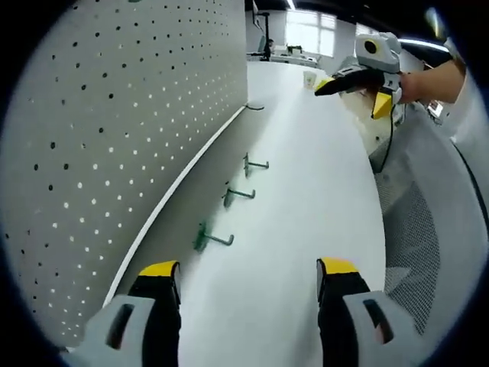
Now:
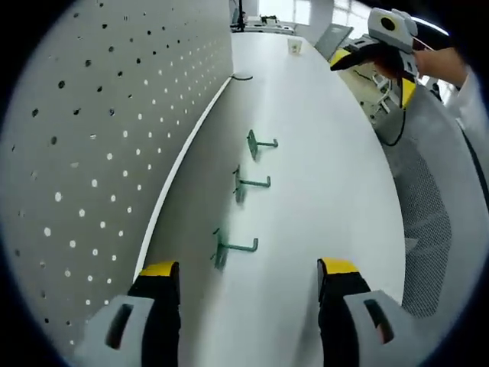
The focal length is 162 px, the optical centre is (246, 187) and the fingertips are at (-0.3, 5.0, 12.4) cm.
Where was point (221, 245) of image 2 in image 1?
[203, 235]
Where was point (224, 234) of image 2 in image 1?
[208, 227]
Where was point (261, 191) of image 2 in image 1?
[246, 200]
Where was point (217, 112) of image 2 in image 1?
[224, 137]
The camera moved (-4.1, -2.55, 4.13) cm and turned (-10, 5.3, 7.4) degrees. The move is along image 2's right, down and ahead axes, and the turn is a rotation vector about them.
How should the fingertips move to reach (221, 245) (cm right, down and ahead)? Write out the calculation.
Match in image 1: (203, 235)
Lens distortion: small
With the camera's turn undone = (203, 235) rotated by (10, -5.3, -7.4) degrees = (193, 212)
Disparity in y = 212 − 245 = -33 px
Pixels from centre = 212 − 187 = 25 px
Depth = (focal length × move down − pixels from centre × move ahead) ÷ disparity = (162 × (-2.55) − 25 × 4.13) ÷ (-33) = (-413.1 − 103.25) ÷ (-33) = -516.35 ÷ (-33) = 15.6 cm
Right of the camera ≈ -2.6 cm
Down from the camera ≈ 6.0 cm
From the fingertips = (right, down, depth) − fingertips = (-2.6, 6.0, 15.6) − (-0.3, 5.0, 12.4) = (-2.3, 1.0, 3.2) cm
If I closed now, would that point be between the fingertips? no
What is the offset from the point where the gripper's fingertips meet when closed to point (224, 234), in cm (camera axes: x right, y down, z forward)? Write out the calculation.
Match in image 1: (208, 227)
Lens distortion: small
With the camera's turn undone = (208, 227) rotated by (10, -5.3, -7.4) degrees = (197, 204)
Disparity in y = 204 − 234 = -30 px
Pixels from centre = 204 − 187 = 17 px
Depth = (focal length × move down − pixels from centre × move ahead) ÷ disparity = (162 × (-2.55) − 17 × 4.13) ÷ (-30) = (-413.1 − 70.21) ÷ (-30) = -483.31 ÷ (-30) = 16.1 cm
Right of the camera ≈ -2.3 cm
Down from the camera ≈ 4.9 cm
From the fingertips = (right, down, depth) − fingertips = (-2.3, 4.9, 16.1) − (-0.3, 5.0, 12.4) = (-2.0, -0.1, 3.7) cm
If I closed now, would that point be between the fingertips? no
